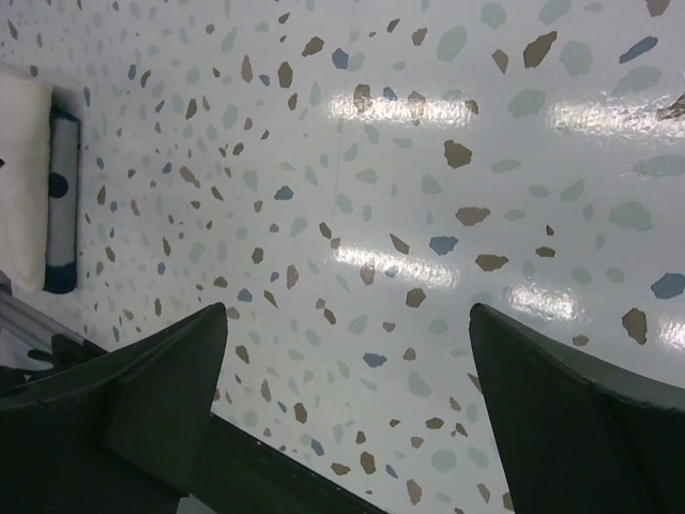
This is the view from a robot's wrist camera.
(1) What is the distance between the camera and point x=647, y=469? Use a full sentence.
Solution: The distance from the camera to point x=647, y=469 is 6.1 centimetres.
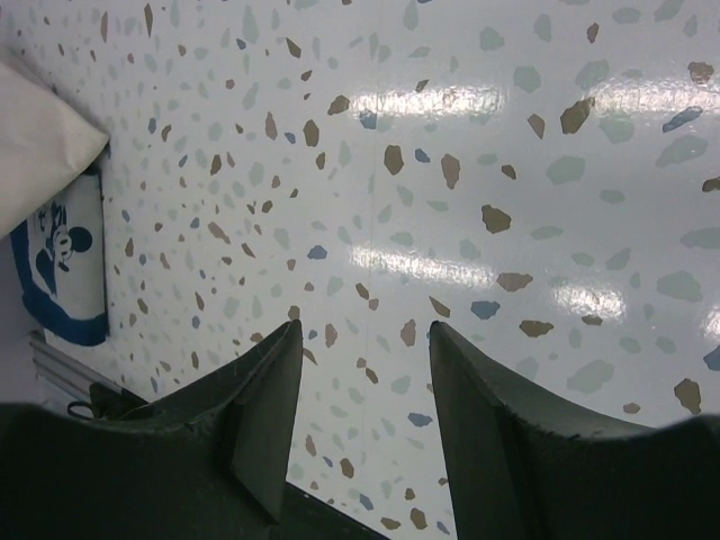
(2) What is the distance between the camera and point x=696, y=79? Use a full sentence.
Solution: The distance from the camera to point x=696, y=79 is 19.8 centimetres.
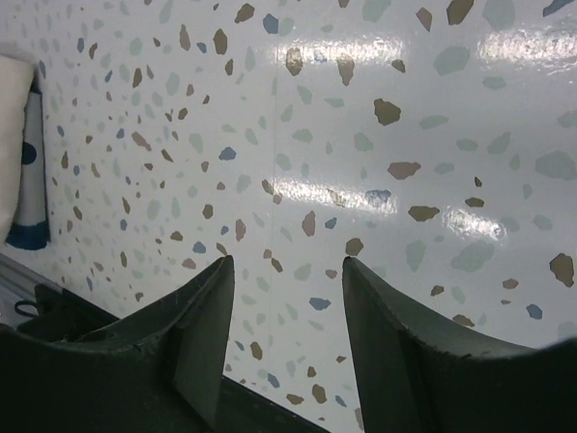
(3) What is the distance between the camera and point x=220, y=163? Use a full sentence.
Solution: The distance from the camera to point x=220, y=163 is 33.1 centimetres.
